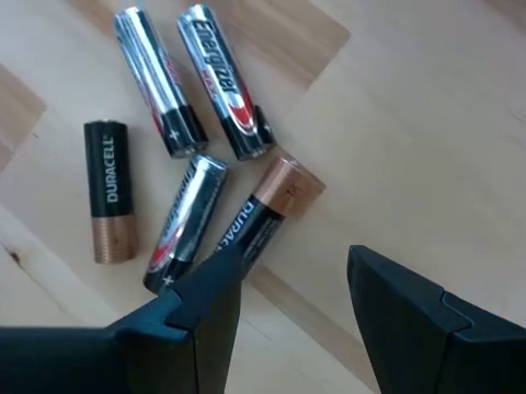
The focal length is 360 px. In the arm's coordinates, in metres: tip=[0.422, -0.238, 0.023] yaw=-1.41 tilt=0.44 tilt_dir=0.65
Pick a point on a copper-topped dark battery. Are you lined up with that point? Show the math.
Copper-topped dark battery: at (290, 186)
Going straight down, the gripper lands at: (304, 257)
Offset right in the picture ≈ -0.003 m
Offset up in the picture ≈ 0.024 m
Picture right, in the arm's axes = (cos(yaw), sin(yaw)) = (cos(-1.41), sin(-1.41)) = (0.160, -0.987)
Picture up, in the arm's axes = (-sin(yaw), cos(yaw)) = (0.987, 0.160)
Move = offset right · picture right + offset up · picture up = -0.003 · (0.160, -0.987) + 0.024 · (0.987, 0.160) = (0.023, 0.007) m
New position = tip + move = (0.422, -0.238) + (0.023, 0.007) = (0.445, -0.231) m
Distance to move = √(0.023² + 0.007²) = 0.024 m
Lined up (within 0.02 m)? 0.024 ≥ 0.02, so no
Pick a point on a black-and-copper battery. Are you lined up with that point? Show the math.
Black-and-copper battery: at (115, 240)
Going straight down, the gripper lands at: (304, 257)
Offset right in the picture ≈ -0.065 m
Offset up in the picture ≈ 0.006 m
Picture right, in the arm's axes = (cos(yaw), sin(yaw)) = (cos(-1.41), sin(-1.41)) = (0.160, -0.987)
Picture up, in the arm's axes = (-sin(yaw), cos(yaw)) = (0.987, 0.160)
Move = offset right · picture right + offset up · picture up = -0.065 · (0.160, -0.987) + 0.006 · (0.987, 0.160) = (-0.004, 0.065) m
New position = tip + move = (0.422, -0.238) + (-0.004, 0.065) = (0.418, -0.173) m
Distance to move = √((-0.004)² + 0.065²) = 0.065 m
Lined up (within 0.02 m)? 0.065 ≥ 0.02, so no
